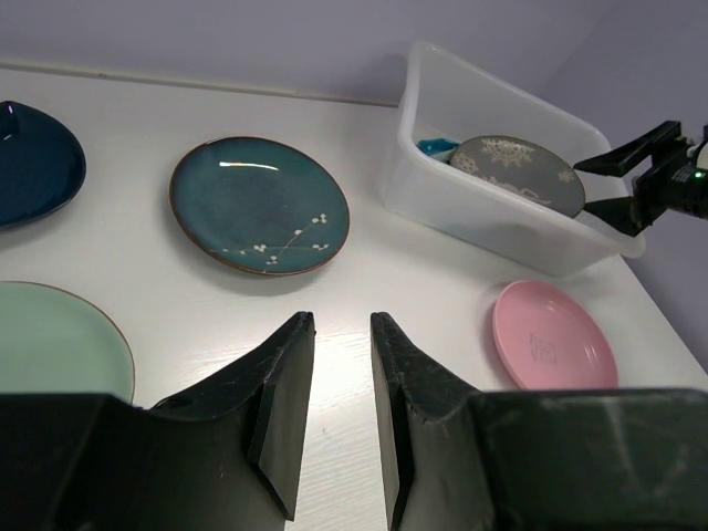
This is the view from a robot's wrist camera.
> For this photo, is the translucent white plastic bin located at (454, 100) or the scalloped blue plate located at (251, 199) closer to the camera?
scalloped blue plate
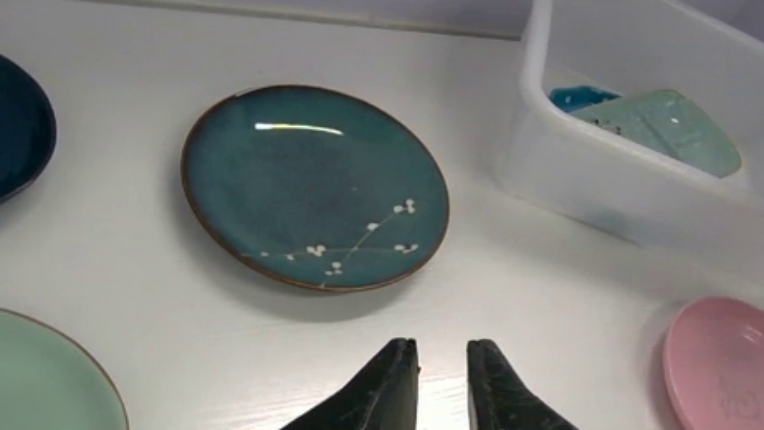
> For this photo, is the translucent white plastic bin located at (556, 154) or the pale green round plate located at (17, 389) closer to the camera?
pale green round plate
